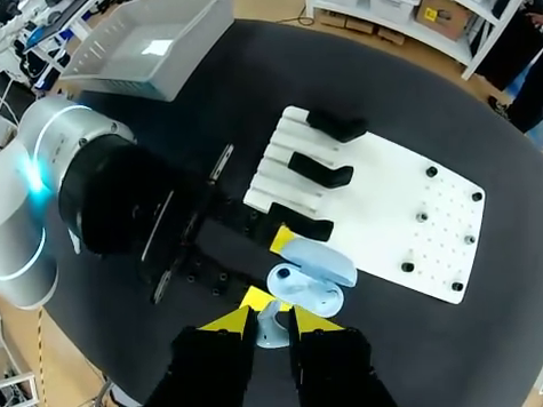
Going straight from the spot at pixel <432, 318> to the small white earbud @ <270, 332> covers 240 mm.
The actual distance between the spot at pixel <104, 53> and the spot at pixel <462, 359> is close to 878 mm.
The distance between the lens and the small white earbud @ <270, 332> is 97 mm.
Of the spot at pixel <462, 359> and the spot at pixel <104, 53>, nearest the camera position is the spot at pixel <462, 359>.
Of the spot at pixel <217, 330> and the spot at pixel <430, 124>, the one nearer the lens is the spot at pixel <217, 330>.
